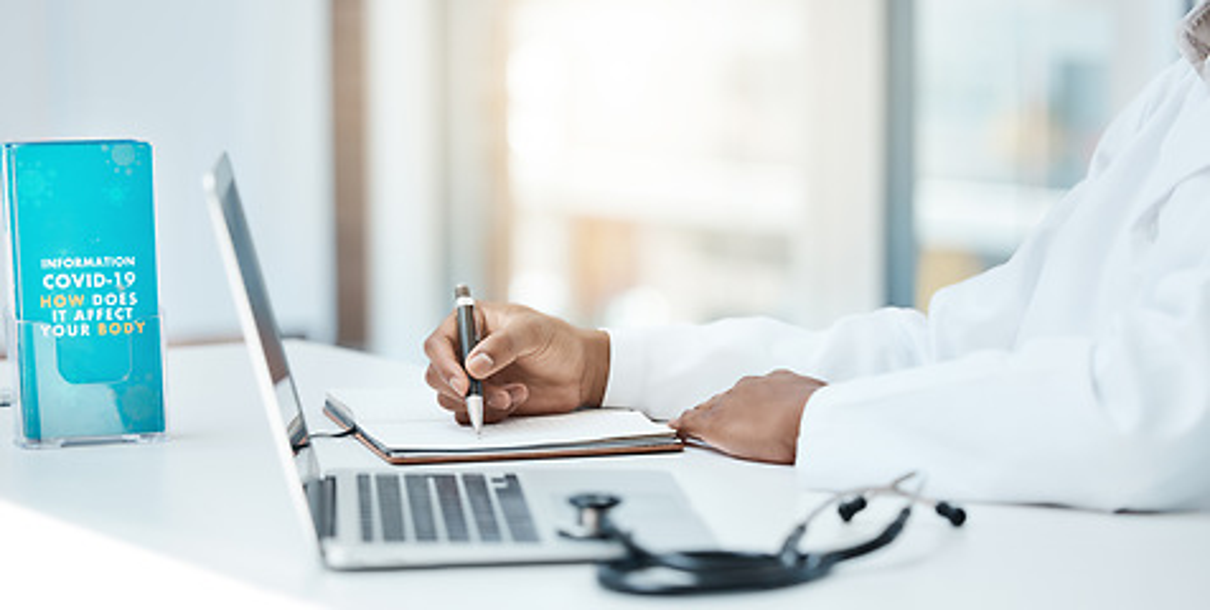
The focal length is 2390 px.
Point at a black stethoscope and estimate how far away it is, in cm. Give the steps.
Position in the image: (738, 565)
Edges: (565, 535), (962, 519)
Size in pixels = sqrt((962 - 565)^2 + (535 - 519)^2) = 397 px
Real size ≈ 25.6 cm
Depth = focal length * real size / size in pixels = 2390 * 25.6 / 397 = 154.1 cm
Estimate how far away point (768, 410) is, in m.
1.962
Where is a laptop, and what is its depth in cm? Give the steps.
Position in the image: (425, 491)
Edges: (232, 293), (700, 547)
Size in pixels = sqrt((700 - 232)^2 + (547 - 293)^2) = 532 px
Real size ≈ 37.3 cm
Depth = focal length * real size / size in pixels = 2390 * 37.3 / 532 = 167.6 cm
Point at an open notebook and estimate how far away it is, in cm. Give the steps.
Position in the image: (504, 440)
Edges: (324, 410), (682, 446)
Size in pixels = sqrt((682 - 324)^2 + (446 - 410)^2) = 360 px
Real size ≈ 30.6 cm
Depth = focal length * real size / size in pixels = 2390 * 30.6 / 360 = 203.2 cm
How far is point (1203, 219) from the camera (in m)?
1.932
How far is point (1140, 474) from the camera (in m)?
1.754
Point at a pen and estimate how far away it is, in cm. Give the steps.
Position in the image: (466, 352)
Edges: (461, 285), (479, 433)
Size in pixels = sqrt((479 - 461)^2 + (433 - 285)^2) = 149 px
Real size ≈ 13.1 cm
Depth = focal length * real size / size in pixels = 2390 * 13.1 / 149 = 210.1 cm
